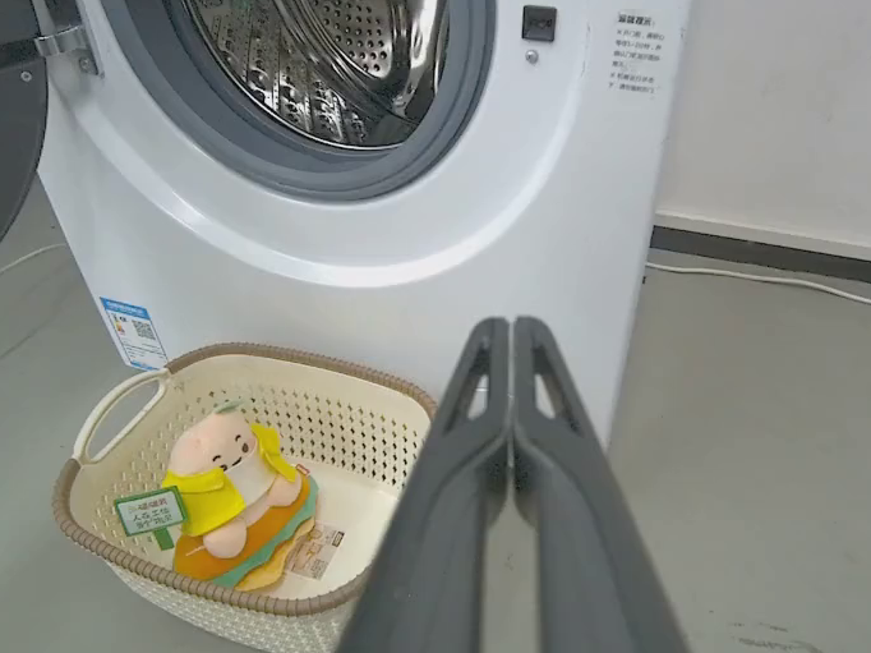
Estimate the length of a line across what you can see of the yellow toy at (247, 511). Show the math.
Actual size ~ 13.6 cm
Endpoints: (169, 464), (295, 541)
Apparent size = sqrt((295 - 169)**2 + (541 - 464)**2) = 148 px
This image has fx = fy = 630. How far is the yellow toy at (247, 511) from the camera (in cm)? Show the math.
Depth = focal length * actual size / apparent size = 630 * 13.6 / 148 = 57.9 cm
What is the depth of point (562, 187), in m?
0.460
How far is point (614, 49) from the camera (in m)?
0.394
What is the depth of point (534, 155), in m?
0.472
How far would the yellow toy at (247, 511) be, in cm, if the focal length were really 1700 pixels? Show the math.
Depth = focal length * actual size / apparent size = 1700 * 13.6 / 148 = 156.2 cm
